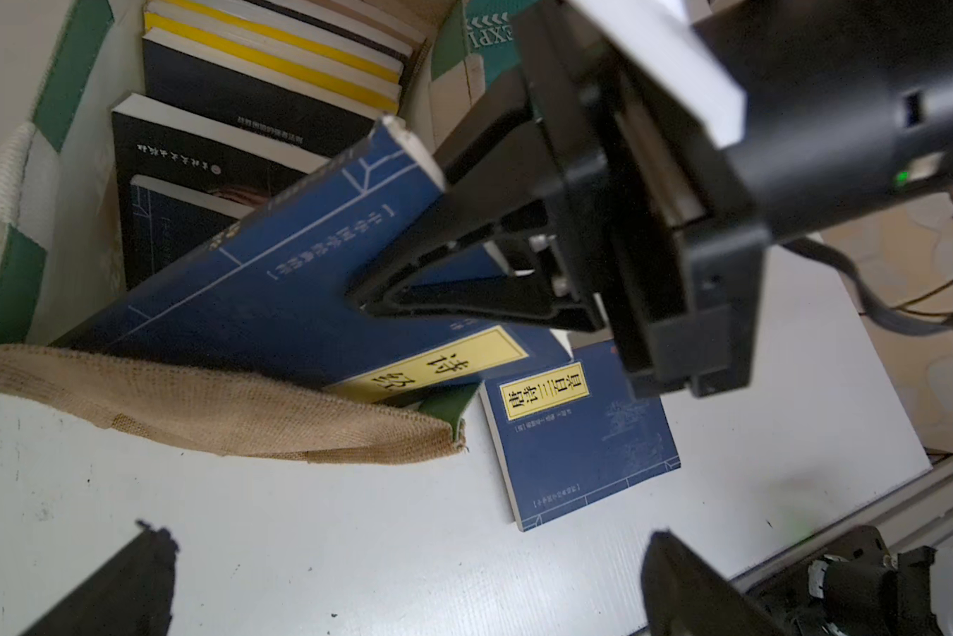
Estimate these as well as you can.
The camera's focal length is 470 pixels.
> how far is the hand from the book at [582, 439] at the finger tips
Report lengths in millimetres.
about 384 millimeters
> What two moves in the plane at right angles to the fingers would put the TCP in line with the canvas bag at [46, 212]? Report lengths in millimetres.
left 146 millimeters; up 28 millimeters
> Would the canvas bag remain out ahead of the end effector after it moves 300 millimeters forward? Yes or no?
no
